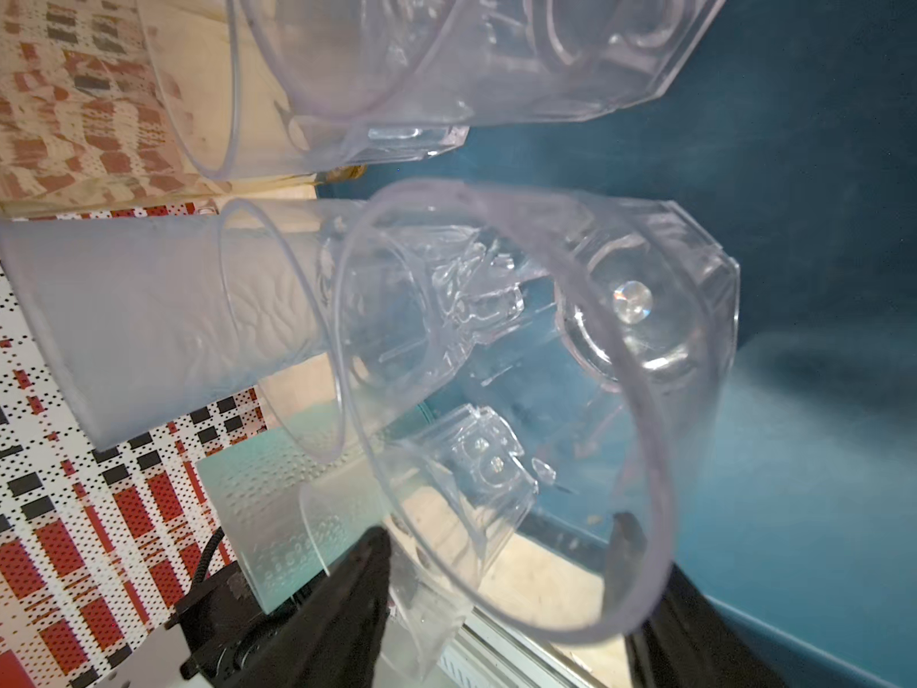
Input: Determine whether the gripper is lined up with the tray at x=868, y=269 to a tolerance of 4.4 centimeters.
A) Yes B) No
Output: B
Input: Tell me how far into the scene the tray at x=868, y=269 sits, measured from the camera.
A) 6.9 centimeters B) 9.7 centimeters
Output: B
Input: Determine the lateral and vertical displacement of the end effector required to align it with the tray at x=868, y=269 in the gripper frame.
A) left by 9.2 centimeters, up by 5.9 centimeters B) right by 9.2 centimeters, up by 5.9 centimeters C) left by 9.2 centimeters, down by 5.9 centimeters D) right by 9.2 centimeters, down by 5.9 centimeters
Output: B
